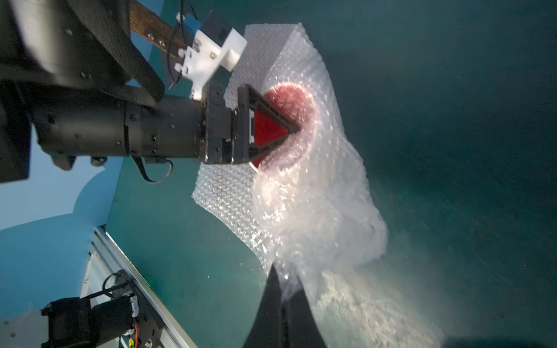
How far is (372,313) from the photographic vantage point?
191 millimetres

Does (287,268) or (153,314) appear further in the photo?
(153,314)

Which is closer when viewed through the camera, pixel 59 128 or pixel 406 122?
pixel 59 128

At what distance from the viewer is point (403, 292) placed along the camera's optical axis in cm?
18.2

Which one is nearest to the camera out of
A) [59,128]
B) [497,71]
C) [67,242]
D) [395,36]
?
[59,128]

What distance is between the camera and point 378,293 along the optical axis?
0.191m

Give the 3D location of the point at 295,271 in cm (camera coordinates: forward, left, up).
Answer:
(8.3, -0.8, -4.0)

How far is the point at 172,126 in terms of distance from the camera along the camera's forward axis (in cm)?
16.6

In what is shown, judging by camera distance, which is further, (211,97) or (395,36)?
(395,36)

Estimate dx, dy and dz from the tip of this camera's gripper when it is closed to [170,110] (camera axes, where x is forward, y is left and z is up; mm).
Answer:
(69, 90, 97)

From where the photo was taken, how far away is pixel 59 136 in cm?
13.8

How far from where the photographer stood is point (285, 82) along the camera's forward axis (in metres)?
0.184

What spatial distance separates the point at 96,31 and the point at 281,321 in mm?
170

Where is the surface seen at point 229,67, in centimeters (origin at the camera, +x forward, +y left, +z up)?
(21.1, 5.1, 10.3)

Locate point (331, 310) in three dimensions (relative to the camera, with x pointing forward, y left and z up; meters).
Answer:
(0.210, -0.059, -0.142)

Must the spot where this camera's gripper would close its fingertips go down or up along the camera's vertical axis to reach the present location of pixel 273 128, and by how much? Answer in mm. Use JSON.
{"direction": "up", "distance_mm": 90}

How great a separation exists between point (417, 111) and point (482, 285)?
0.149 m

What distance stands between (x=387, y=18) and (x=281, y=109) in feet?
0.540

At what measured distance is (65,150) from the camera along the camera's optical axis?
5.69 inches

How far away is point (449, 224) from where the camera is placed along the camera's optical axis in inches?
6.78

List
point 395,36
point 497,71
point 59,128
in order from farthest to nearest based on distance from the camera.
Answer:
point 395,36 → point 497,71 → point 59,128

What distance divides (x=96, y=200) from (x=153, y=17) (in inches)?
18.75

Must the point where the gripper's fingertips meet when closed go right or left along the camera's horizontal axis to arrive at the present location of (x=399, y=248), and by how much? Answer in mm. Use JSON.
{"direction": "right", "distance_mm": 118}

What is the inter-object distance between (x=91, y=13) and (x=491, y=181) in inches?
11.93

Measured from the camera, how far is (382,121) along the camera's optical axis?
21.2 centimetres

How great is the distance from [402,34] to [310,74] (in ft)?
0.412

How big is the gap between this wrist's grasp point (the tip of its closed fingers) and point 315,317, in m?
0.165
